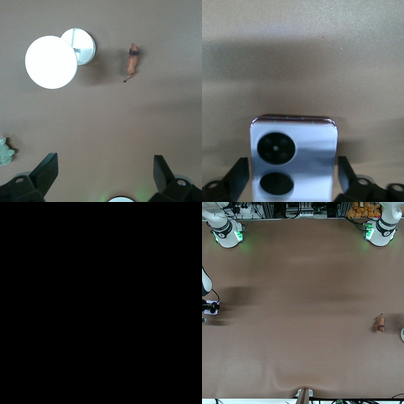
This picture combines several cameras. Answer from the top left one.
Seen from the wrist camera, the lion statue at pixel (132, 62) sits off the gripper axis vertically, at 15.9 cm up.
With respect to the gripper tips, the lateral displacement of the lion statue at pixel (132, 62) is 6.2 cm right.
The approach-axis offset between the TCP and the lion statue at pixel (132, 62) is 37.1 cm.
